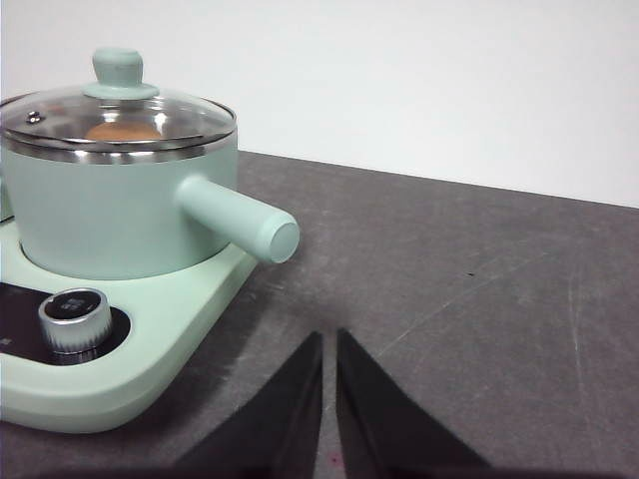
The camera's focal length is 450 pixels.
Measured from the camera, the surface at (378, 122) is 690 millimeters away.
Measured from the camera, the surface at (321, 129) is 709 millimeters away.
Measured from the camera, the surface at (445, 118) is 672 millimeters away.
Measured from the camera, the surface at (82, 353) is 233 millimeters away.
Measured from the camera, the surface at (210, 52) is 682 millimeters away.
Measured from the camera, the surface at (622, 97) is 621 millimeters away.
